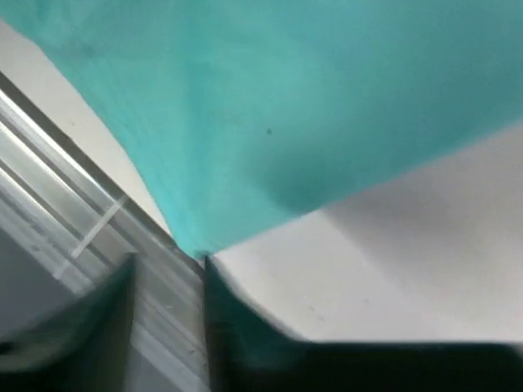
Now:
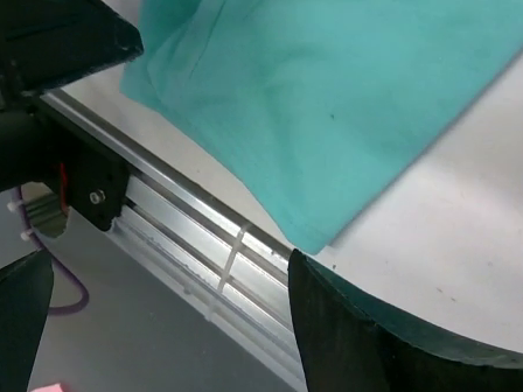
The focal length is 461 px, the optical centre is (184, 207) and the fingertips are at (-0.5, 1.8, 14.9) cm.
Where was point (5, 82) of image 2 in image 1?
out of view
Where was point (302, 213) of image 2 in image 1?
[200, 222]
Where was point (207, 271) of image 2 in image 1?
[64, 232]
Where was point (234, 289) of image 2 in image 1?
[94, 257]
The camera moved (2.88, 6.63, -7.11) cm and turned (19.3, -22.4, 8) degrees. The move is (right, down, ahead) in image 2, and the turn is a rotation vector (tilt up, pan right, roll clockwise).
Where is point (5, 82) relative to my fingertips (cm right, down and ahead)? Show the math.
Match in image 1: out of view, so can't triangulate
Depth by eye ≈ 16.9 cm
Right of the camera = (x − centre x) × depth ÷ focal length = (5 − 184) × 16.9 ÷ 461 = -6.6 cm
Down from the camera = (y − centre y) × depth ÷ focal length = (82 − 207) × 16.9 ÷ 461 = -4.6 cm
Offset = (right, down, depth) − fingertips = (-6.6, -4.6, 16.9) − (-0.5, 1.8, 14.9) = (-6.1, -6.4, 2.0) cm
Between the fingers? no
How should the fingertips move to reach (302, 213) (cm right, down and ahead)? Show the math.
Match in image 1: (200, 222)
Lens distortion: small
Without the rotation = (200, 222) rotated by (-19.3, 22.4, -8) degrees = (418, 380)
Disparity in y = 380 − 213 = 167 px
Pixels from centre = 380 − 207 = 173 px
Depth = (focal length × move down − pixels from centre × move ahead) ÷ disparity = (461 × 6.63 − 173 × (-7.11)) ÷ 167 = (3056.43 − (-1230.03)) ÷ 167 = 4286.46 ÷ 167 = 25.7 cm
Right of the camera = (x − centre x) × depth ÷ focal length = (302 − 184) × 25.7 ÷ 461 = 6.6 cm
Down from the camera = (y − centre y) × depth ÷ focal length = (213 − 207) × 25.7 ÷ 461 = 0.3 cm
Offset = (right, down, depth) − fingertips = (6.6, 0.3, 25.7) − (-0.5, 1.8, 14.9) = (7.1, -1.5, 10.8) cm
Between the fingers? no
